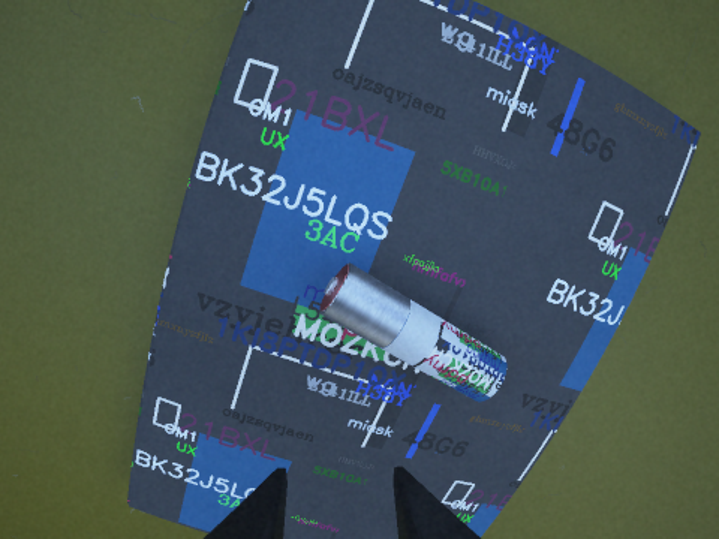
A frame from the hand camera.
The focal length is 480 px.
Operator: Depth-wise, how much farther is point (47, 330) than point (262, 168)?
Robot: 23 millimetres
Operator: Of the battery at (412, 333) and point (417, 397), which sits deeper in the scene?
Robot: point (417, 397)
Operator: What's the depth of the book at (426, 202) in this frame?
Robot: 117 millimetres
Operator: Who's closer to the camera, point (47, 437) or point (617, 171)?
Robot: point (617, 171)
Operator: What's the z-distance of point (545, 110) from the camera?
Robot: 111 millimetres
